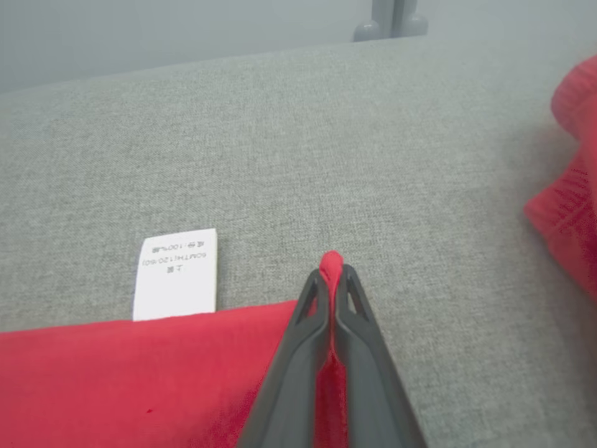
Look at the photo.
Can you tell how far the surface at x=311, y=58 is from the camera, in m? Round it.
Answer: It's 0.21 meters away.
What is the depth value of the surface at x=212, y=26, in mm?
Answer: The camera is 464 millimeters from the surface at x=212, y=26.
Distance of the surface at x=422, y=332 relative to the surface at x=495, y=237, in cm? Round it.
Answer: Best guess: 5 centimeters.
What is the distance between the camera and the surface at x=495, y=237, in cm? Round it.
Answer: Looks like 11 centimeters.
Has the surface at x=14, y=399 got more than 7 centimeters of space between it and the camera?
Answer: yes
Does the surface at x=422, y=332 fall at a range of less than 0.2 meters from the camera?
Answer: yes
